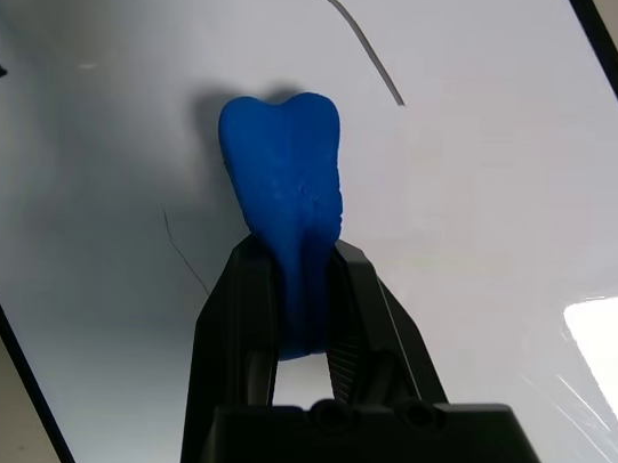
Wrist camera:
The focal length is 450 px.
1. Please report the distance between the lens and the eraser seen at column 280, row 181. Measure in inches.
4.7 inches
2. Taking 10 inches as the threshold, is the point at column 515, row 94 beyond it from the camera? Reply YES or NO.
NO
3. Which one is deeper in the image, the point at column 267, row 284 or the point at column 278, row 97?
the point at column 278, row 97
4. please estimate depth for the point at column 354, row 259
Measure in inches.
4.5 inches
